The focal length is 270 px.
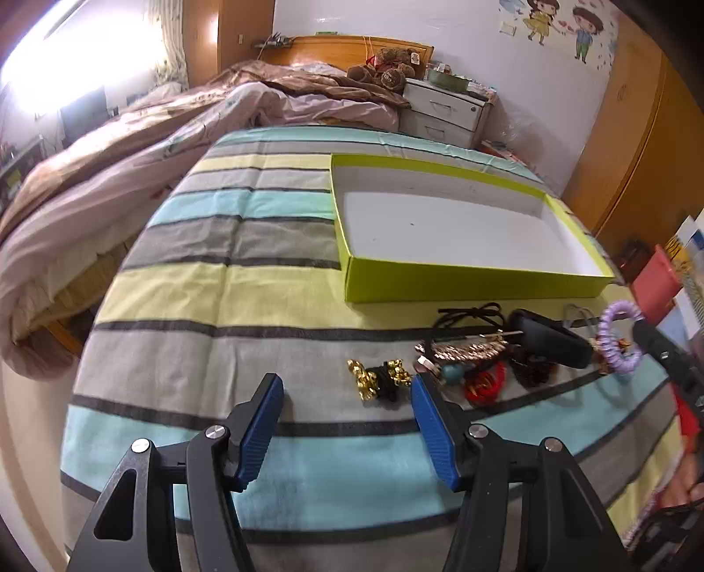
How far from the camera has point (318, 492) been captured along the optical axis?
0.308 ft

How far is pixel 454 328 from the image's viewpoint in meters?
0.16

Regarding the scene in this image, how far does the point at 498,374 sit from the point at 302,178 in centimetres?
24.0

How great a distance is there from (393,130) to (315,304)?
49.74 inches

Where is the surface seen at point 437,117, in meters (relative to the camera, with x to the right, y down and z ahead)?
(0.418, -0.902, 0.999)

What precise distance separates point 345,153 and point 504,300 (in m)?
0.26

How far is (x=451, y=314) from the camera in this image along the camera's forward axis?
0.15 metres

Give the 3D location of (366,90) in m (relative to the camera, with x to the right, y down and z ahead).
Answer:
(0.078, -0.972, 0.920)

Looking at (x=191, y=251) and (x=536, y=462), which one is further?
(x=191, y=251)

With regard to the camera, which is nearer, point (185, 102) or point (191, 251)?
point (191, 251)

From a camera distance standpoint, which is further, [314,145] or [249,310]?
[314,145]

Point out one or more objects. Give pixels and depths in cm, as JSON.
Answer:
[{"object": "gold-and-black trinket", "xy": [379, 379], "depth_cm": 12.1}]

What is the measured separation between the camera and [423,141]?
0.37 m

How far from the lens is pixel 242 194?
0.709ft

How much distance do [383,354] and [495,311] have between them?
0.251ft

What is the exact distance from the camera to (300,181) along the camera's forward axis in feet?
0.80

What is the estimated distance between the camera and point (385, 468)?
0.340 ft

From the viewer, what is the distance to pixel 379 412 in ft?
0.40
